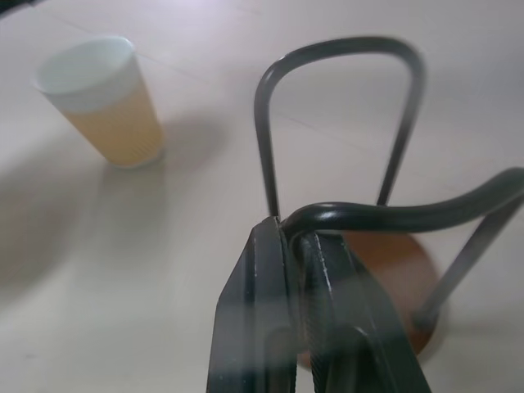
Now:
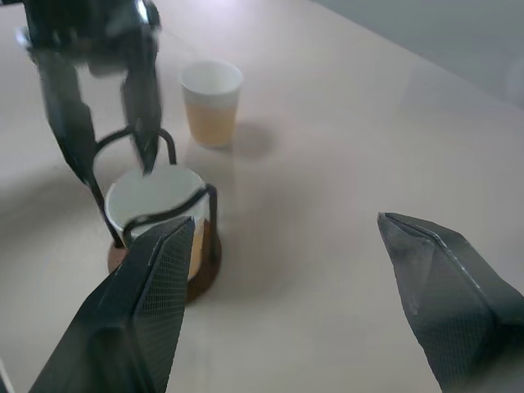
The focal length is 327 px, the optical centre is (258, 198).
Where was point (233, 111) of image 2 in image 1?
[142, 108]
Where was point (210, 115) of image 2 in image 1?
[105, 124]
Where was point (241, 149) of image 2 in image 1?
[179, 157]
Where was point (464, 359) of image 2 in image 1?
on the gripper
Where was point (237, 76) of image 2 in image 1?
[130, 55]
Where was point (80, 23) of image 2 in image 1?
out of view
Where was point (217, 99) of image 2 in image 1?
[100, 97]
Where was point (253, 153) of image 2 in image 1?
[195, 159]
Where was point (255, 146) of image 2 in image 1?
[198, 148]
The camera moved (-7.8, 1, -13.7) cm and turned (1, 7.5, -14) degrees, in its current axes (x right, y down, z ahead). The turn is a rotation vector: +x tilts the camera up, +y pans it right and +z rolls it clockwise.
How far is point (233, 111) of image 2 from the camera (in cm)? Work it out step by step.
In image 1: (142, 108)
Lens distortion: small
Without the rotation = (142, 108) rotated by (-1, -7.5, 14) degrees = (119, 78)
Parallax in x = 119 - 233 = -114 px
Pixels from centre = 119 - 258 = -139 px
Depth = (focal length · move right - pixels from centre · move ahead) / parallax = (327 · (-7.8) - (-139) · (-13.7)) / (-114) = (-2550.6 - 1904.3) / (-114) = -4454.9 / (-114) = 39.1 cm
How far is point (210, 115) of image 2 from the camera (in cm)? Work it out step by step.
In image 1: (105, 124)
Lens distortion: small
Without the rotation = (105, 124) rotated by (-1, -7.5, 14) degrees = (75, 83)
Parallax in x = 75 - 210 = -135 px
Pixels from centre = 75 - 258 = -183 px
Depth = (focal length · move right - pixels from centre · move ahead) / parallax = (327 · (-7.8) - (-183) · (-13.7)) / (-135) = (-2550.6 - 2507.1) / (-135) = -5057.7 / (-135) = 37.5 cm
